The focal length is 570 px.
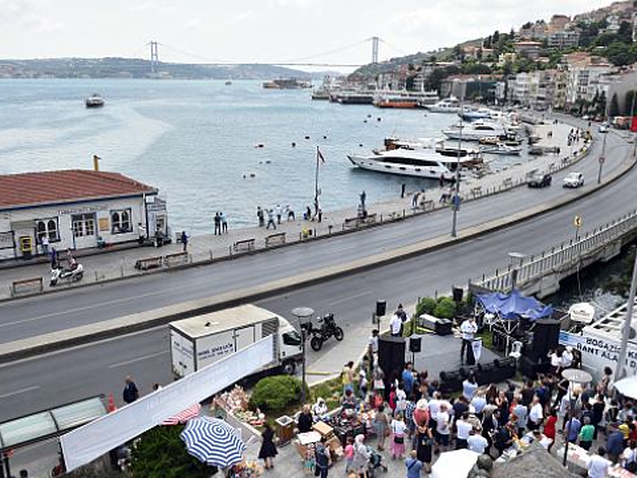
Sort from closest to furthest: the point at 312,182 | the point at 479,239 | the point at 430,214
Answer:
the point at 479,239 → the point at 430,214 → the point at 312,182

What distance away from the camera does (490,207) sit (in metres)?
46.8

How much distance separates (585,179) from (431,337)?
45.5m

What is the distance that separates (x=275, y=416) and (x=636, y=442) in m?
8.93

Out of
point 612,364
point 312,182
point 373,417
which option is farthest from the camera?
point 312,182

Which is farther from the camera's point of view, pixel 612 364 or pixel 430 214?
pixel 430 214

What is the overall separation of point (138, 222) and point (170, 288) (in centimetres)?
851

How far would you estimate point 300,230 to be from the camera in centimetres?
3925

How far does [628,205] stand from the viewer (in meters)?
46.2

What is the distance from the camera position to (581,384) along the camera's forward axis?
15571 mm

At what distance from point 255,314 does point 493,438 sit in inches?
341

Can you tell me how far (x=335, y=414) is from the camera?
48.5 feet

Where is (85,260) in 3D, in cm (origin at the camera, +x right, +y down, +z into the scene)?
(-1274, 120, 3122)

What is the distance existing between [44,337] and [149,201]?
14268mm

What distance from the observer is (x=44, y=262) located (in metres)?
30.8

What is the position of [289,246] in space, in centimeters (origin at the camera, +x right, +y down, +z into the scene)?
(-178, 46, 3568)

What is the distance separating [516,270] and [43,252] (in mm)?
24628

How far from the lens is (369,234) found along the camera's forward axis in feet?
127

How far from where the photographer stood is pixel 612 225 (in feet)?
128

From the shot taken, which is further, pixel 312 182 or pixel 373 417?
pixel 312 182

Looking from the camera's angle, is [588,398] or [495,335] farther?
[495,335]

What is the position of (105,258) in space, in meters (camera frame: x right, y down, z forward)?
(-11.89, 1.08, 31.88)

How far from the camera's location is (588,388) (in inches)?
622
